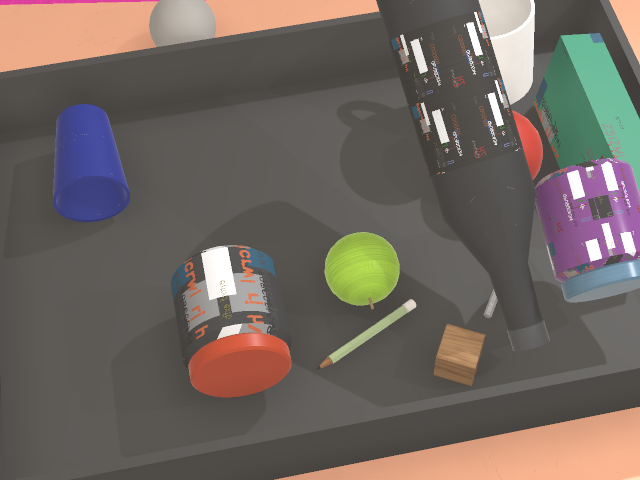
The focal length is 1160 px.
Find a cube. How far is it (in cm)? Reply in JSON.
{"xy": [459, 354], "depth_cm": 91.8}
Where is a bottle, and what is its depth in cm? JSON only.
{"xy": [470, 146], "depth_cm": 87.0}
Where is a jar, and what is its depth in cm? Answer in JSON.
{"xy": [592, 228], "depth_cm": 87.0}
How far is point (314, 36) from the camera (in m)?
1.069
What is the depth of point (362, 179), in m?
1.054
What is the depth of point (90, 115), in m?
1.028
